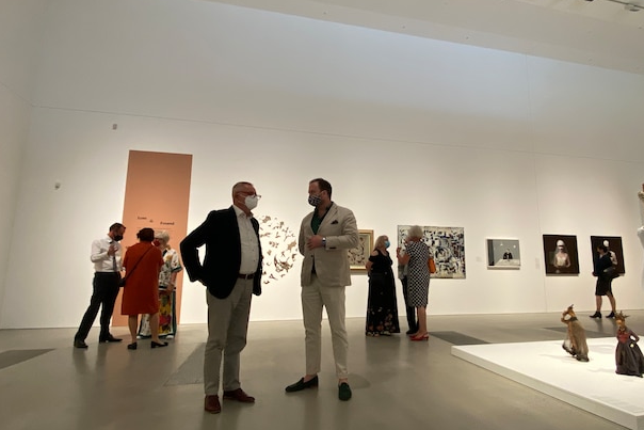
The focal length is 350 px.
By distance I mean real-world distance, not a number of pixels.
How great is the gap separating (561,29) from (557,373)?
8.57m

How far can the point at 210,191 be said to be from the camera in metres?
7.16

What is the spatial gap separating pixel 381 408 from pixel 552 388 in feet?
4.30

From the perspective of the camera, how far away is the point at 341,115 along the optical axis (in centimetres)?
791

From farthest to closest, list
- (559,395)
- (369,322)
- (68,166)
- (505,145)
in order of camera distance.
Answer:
(505,145) > (68,166) > (369,322) > (559,395)

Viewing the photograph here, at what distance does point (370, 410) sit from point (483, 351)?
6.25 feet

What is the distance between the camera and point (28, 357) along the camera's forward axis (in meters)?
4.09

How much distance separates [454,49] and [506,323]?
6.96 meters

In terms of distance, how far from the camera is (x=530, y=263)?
766cm

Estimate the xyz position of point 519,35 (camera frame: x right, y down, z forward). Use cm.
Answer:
(493, -440, 810)

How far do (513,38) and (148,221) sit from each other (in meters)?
9.34

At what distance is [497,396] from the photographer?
7.79 feet

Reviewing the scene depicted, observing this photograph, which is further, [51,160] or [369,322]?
[51,160]

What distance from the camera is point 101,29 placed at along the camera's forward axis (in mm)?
7750

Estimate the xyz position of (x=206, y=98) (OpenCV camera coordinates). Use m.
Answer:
(-2.29, -2.39, 7.61)

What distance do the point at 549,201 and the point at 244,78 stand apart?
7.82 metres

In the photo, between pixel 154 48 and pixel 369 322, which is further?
pixel 154 48

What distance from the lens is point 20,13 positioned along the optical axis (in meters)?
6.80

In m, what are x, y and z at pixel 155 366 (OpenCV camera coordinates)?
(-1.60, 1.50, 3.60)

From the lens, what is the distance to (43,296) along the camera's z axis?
6.55 m

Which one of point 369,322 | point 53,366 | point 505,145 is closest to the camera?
point 53,366

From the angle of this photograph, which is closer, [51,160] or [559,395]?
[559,395]

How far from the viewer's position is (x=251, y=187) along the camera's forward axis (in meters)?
2.71
